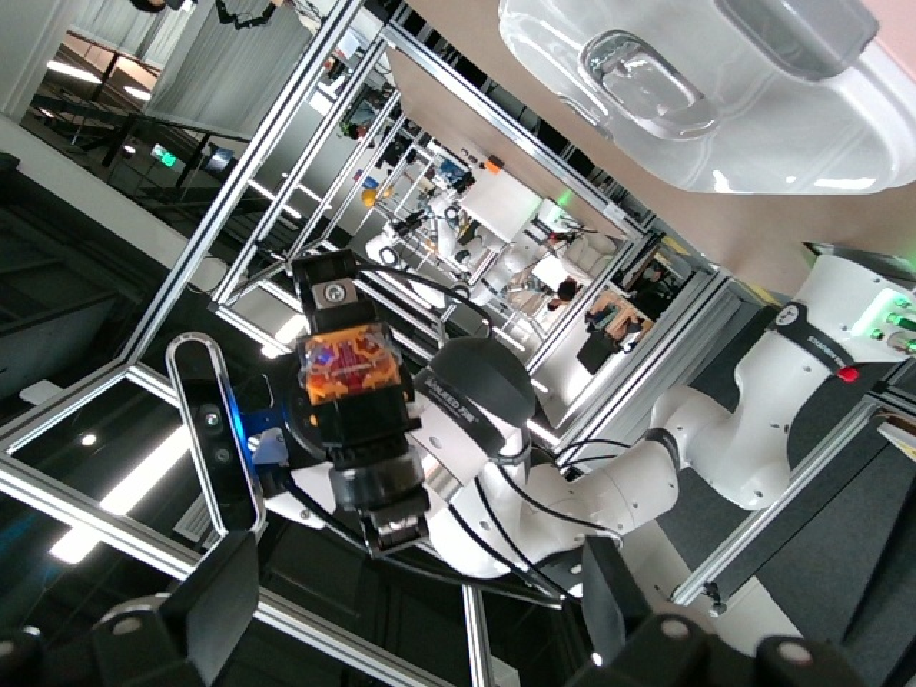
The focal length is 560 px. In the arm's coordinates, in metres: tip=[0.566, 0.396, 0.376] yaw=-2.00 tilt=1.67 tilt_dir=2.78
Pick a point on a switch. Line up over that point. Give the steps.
Switch: at (348, 364)
Going straight down, the gripper lands: above the picture
Gap right in the picture: about -0.049 m
Gap up in the picture: about -0.123 m
Picture right, in the arm's axes = (cos(yaw), sin(yaw)) = (cos(-2.00), sin(-2.00)) = (-0.416, -0.909)
Picture up, in the arm's axes = (-sin(yaw), cos(yaw)) = (0.909, -0.416)
Move = gap right * picture right + gap up * picture up = -0.049 * (-0.416, -0.909) + (-0.123) * (0.909, -0.416) = (-0.091, 0.096) m
Goal = tip + move = (0.566, 0.396) + (-0.091, 0.096) = (0.475, 0.492) m
Distance to move = sqrt((-0.091)^2 + 0.096^2) = 0.132 m
Already lined up (within 0.02 m)? 0.132 >= 0.02, so no
